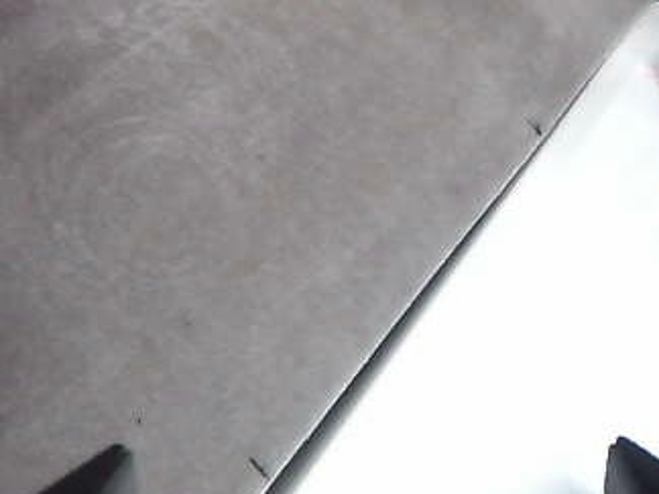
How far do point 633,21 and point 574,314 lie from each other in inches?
7.33

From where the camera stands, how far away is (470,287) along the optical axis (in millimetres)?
398

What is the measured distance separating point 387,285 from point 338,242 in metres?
0.027

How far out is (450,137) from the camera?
16.28 inches

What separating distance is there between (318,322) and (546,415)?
118mm

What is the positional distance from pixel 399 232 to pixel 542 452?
113 millimetres

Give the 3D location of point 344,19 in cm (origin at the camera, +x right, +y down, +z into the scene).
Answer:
(0.7, -10.0, 40.3)

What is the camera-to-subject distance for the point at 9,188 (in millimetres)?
309

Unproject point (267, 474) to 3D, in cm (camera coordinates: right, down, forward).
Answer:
(-2.2, 8.0, 32.5)

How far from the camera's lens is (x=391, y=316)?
36.9 cm

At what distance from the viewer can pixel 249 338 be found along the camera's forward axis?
1.103ft

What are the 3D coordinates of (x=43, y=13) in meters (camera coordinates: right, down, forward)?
(-0.101, -0.083, 0.333)

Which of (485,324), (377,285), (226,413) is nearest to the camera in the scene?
(226,413)

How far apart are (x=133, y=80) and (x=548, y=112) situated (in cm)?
21.0

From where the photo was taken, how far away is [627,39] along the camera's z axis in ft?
1.663

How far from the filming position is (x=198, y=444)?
1.036 feet

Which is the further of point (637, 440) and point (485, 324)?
point (637, 440)

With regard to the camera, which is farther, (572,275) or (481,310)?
(572,275)

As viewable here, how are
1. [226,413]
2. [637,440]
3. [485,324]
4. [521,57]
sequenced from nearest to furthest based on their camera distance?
[226,413]
[485,324]
[637,440]
[521,57]

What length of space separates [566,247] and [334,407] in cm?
15.2

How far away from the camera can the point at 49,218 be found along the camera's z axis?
1.025 ft

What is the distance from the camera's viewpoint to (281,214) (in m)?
0.358

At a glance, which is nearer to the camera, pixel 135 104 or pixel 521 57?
pixel 135 104
